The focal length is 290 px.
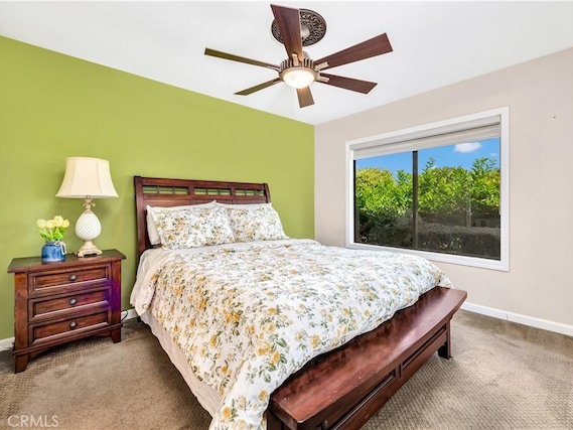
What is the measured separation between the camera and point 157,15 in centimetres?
209

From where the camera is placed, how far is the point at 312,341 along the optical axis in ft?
4.20

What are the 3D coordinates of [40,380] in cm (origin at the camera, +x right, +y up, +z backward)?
(-163, -110, -197)

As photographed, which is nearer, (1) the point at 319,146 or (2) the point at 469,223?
(2) the point at 469,223

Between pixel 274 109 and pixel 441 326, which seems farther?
pixel 274 109

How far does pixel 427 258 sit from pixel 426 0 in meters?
2.60

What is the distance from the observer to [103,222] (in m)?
2.86

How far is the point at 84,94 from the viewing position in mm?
2742

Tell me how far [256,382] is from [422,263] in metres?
1.69

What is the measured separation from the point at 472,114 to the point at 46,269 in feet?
13.3

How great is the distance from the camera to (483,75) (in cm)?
285

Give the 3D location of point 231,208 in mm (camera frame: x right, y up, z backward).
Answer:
(-634, 69, -3346)

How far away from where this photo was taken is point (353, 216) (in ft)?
14.3

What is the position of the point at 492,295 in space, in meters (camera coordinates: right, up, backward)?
(2.12, -0.83, -2.86)

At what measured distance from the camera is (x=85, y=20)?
2.18 meters

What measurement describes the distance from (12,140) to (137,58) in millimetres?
1231

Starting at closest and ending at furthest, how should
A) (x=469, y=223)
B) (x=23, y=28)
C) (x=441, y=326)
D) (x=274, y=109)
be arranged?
(x=441, y=326) → (x=23, y=28) → (x=469, y=223) → (x=274, y=109)

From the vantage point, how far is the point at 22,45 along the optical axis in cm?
247

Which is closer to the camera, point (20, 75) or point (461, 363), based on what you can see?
point (461, 363)

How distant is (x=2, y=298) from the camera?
7.99 ft

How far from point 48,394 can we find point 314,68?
2670mm

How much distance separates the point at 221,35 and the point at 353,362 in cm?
246

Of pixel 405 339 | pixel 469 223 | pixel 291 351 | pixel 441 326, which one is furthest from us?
pixel 469 223
